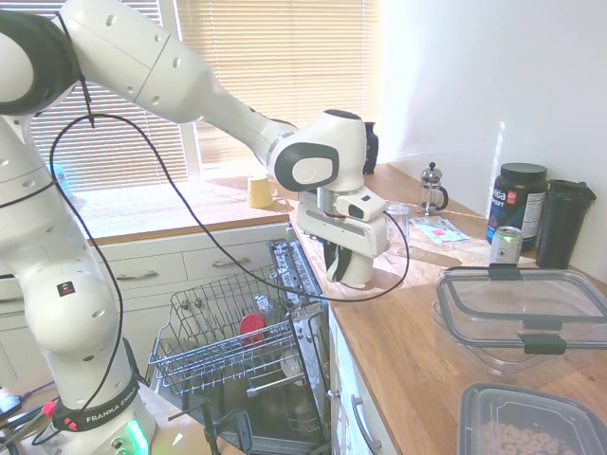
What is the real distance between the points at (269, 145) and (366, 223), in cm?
21.5
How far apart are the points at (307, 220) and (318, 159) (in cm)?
19.5
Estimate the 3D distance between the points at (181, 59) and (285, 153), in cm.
19.6
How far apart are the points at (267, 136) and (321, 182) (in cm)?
13.3
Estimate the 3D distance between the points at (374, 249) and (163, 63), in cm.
44.1
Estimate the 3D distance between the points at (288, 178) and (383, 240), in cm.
21.3
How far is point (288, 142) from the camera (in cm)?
59.6
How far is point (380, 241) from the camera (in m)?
0.674
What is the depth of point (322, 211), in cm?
73.0
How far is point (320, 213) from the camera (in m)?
0.740
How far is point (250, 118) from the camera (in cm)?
65.7
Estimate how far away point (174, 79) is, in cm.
47.6
